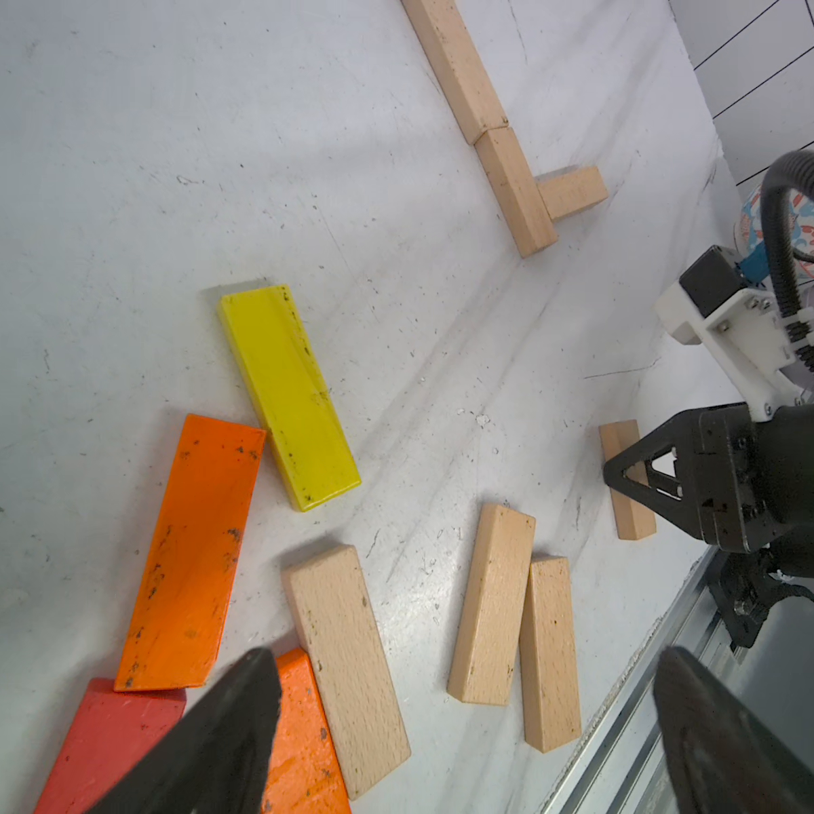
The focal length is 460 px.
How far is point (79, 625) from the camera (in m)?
0.155
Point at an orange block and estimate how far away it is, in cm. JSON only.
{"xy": [178, 620], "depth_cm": 16.0}
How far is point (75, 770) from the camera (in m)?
0.139
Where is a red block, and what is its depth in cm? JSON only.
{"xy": [124, 722], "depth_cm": 14.7}
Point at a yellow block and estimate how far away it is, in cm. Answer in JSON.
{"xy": [260, 315], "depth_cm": 19.1}
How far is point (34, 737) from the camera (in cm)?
14.5
